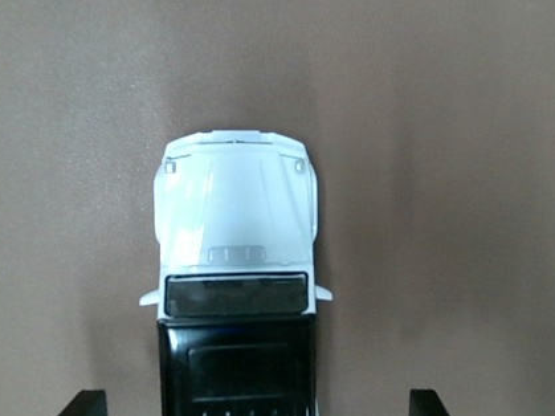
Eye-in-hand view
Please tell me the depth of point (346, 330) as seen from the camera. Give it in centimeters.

18.7cm

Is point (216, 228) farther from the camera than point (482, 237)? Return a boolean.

False

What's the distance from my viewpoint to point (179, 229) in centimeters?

15.1cm

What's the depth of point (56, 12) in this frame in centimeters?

17.0cm

